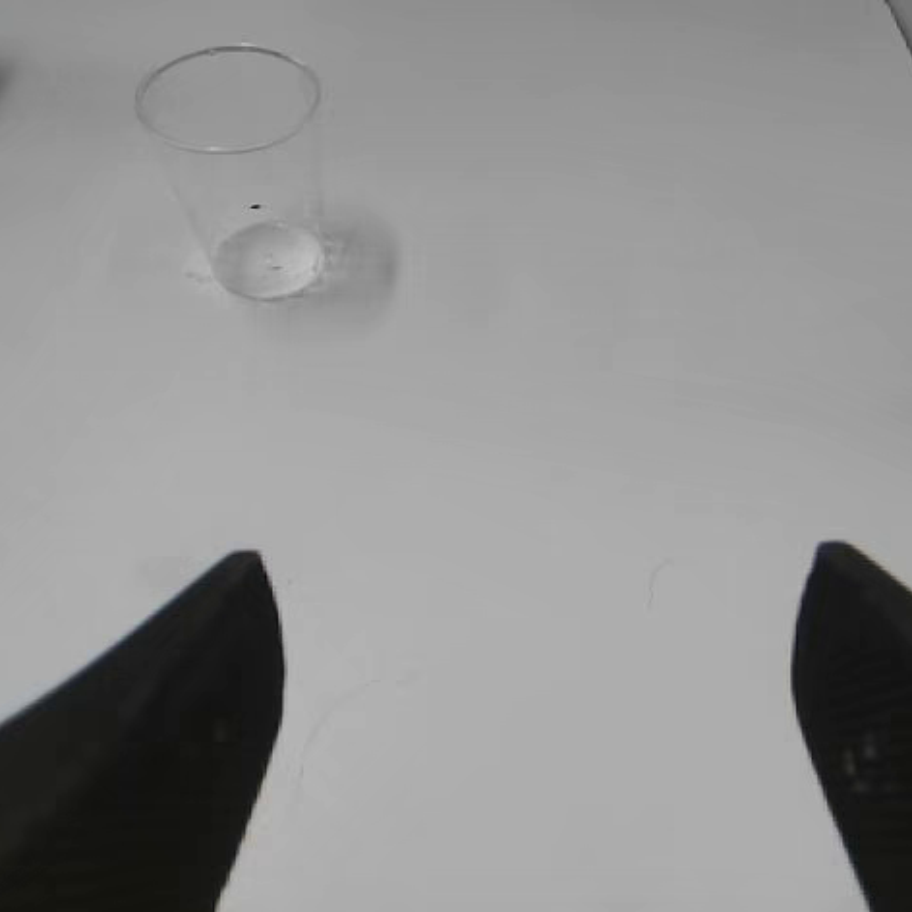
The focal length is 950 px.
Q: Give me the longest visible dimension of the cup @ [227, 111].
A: About 10.5 centimetres.
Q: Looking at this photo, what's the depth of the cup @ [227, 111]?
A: 43.1 centimetres, roughly.
